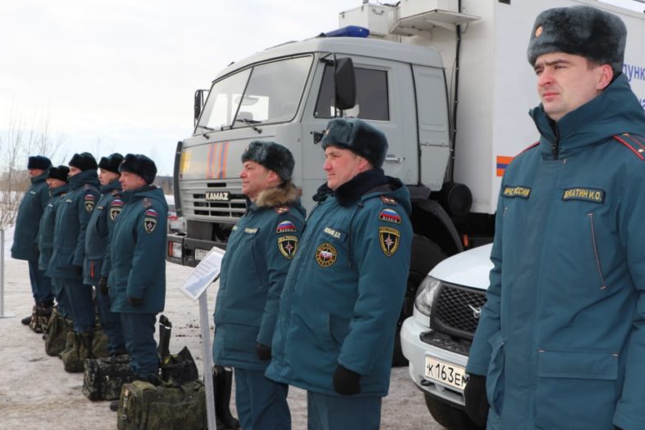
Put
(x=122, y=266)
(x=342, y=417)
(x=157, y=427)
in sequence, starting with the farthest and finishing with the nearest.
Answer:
(x=122, y=266), (x=157, y=427), (x=342, y=417)

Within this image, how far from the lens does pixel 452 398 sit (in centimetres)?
363

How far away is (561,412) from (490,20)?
5.20 m

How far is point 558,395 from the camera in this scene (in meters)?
1.86

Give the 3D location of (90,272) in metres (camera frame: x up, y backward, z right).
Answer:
(-0.49, -5.95, -1.99)

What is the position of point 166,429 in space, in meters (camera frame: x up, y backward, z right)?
(-1.36, -4.45, -0.99)

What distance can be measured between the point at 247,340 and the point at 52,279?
415 cm

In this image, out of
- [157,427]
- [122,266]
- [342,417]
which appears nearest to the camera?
[342,417]

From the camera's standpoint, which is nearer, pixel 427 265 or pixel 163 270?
pixel 163 270

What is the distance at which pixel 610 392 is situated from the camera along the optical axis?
182 cm

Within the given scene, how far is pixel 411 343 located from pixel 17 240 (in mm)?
5929

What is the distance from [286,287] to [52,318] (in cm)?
448

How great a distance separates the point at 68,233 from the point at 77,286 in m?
0.52

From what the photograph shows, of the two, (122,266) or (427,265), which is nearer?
(122,266)

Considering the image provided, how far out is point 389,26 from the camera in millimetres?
7009

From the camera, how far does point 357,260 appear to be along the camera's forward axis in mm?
2884

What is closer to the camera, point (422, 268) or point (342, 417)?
point (342, 417)

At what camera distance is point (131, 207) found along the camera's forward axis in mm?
5317

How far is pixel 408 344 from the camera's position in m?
4.00

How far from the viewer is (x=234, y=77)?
7023 millimetres

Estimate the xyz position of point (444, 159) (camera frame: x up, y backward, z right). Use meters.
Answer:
(0.52, -6.59, 1.14)

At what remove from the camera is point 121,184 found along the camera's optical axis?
238 inches

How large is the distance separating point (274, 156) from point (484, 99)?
11.0 feet
